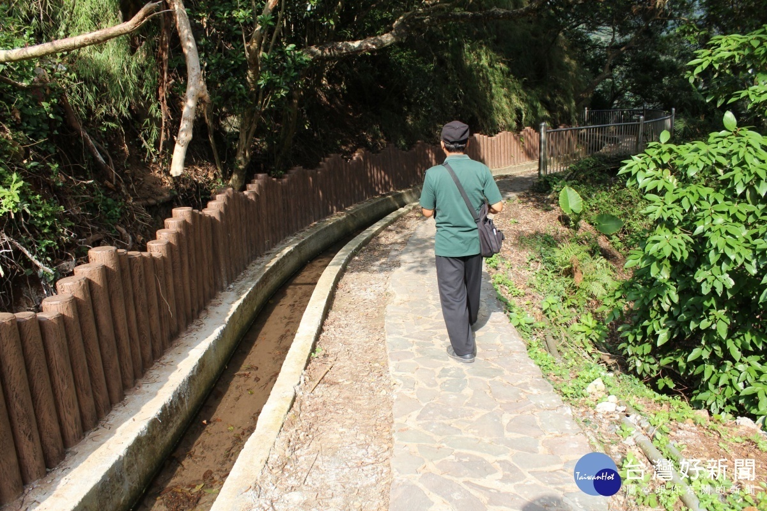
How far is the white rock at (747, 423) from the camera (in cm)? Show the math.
Opposite edges: (735, 421), (759, 428)
Actual span: about 18.6 cm
Span in pixels = sqrt((759 - 735)^2 + (428 - 421)^2) = 25 px
Focal length: about 580 px
Depth = focal length * actual span / span in pixels = 580 * 18.6 / 25 = 431.5 cm
